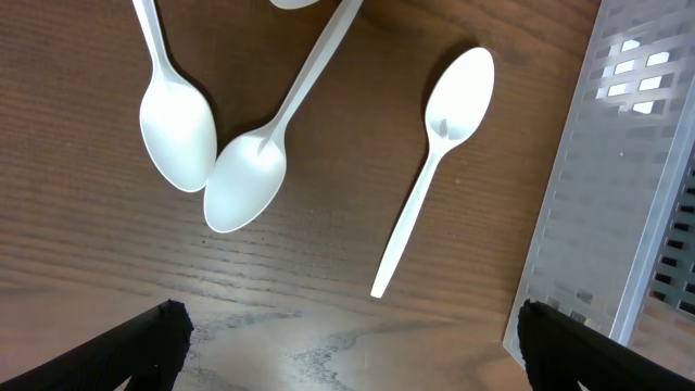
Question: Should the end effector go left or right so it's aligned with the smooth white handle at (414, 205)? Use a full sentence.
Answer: Relative to the gripper, the smooth white handle at (414, 205) is on the right.

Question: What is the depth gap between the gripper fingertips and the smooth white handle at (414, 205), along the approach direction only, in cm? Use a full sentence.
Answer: In the gripper's forward direction, the gap from the tips to the smooth white handle at (414, 205) measures 13 cm.

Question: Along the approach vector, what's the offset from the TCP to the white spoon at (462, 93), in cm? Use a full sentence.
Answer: The along-axis distance from the fingertips to the white spoon at (462, 93) works out to 15 cm.

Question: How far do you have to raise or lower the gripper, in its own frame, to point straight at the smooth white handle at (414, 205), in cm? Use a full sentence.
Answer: The TCP, moving up or down in the gripper's frame to center on the smooth white handle at (414, 205), needs to go 4 cm down.

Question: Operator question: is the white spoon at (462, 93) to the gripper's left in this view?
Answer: no

